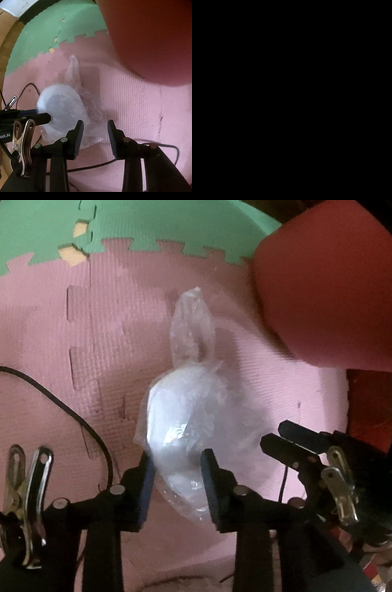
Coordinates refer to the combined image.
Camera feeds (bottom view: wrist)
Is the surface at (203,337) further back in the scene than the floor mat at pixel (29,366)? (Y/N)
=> Y.
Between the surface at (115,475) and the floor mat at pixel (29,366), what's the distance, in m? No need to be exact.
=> Around 0.12 meters.
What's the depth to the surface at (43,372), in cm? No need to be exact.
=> Somewhere near 12 centimeters.
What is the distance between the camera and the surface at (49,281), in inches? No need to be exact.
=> It's 4 inches away.
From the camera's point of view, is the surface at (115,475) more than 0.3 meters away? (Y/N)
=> N.
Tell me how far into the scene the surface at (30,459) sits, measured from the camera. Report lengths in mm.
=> Maybe 109 millimeters.
